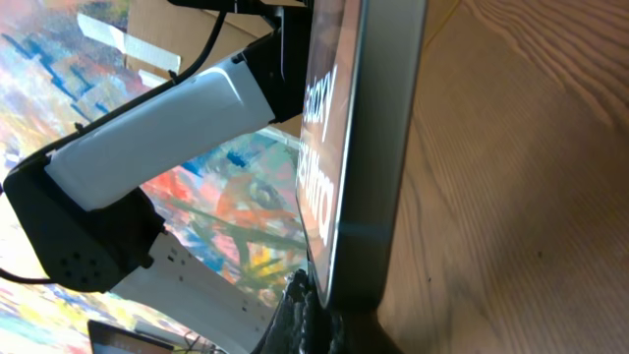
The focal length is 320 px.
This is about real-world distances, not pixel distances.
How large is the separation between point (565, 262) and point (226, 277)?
1.307 m

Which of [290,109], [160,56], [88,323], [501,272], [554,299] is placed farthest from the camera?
[88,323]

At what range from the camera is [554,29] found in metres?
0.383

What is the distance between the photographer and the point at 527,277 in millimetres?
300

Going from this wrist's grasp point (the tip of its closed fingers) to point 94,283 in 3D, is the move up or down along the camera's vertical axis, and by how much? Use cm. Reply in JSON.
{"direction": "down", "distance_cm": 6.1}

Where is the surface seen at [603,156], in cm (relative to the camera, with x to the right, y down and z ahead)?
(25.8, -1.6, 27.9)

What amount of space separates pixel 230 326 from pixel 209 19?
2.149 ft

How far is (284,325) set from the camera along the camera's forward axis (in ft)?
0.208

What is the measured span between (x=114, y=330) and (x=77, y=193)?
1.494 metres

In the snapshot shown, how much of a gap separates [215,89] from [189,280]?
0.676ft

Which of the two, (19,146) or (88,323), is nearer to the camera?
(19,146)

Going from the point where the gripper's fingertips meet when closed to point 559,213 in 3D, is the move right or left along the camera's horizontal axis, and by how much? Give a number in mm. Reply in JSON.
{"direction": "right", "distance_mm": 232}

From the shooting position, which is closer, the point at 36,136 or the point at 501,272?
the point at 501,272

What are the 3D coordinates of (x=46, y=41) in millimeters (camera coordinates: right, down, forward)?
(-652, -329, 778)

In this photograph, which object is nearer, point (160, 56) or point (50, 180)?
point (50, 180)

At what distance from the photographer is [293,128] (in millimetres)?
868

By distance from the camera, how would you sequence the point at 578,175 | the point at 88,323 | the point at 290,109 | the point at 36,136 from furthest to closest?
the point at 88,323
the point at 36,136
the point at 578,175
the point at 290,109

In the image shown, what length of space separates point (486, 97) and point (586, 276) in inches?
10.79

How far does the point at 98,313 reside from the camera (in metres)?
1.688

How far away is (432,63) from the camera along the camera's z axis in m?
0.638

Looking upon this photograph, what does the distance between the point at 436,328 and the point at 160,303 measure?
30.9cm

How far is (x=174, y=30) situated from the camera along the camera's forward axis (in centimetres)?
74.1

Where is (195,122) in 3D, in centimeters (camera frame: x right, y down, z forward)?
(-9.0, -4.1, 24.7)

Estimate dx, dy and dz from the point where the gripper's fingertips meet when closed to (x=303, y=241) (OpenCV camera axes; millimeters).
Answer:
(-30, 210, 1092)

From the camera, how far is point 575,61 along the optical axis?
0.341 metres

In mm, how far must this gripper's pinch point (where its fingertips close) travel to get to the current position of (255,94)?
175

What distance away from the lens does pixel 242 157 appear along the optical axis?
945mm
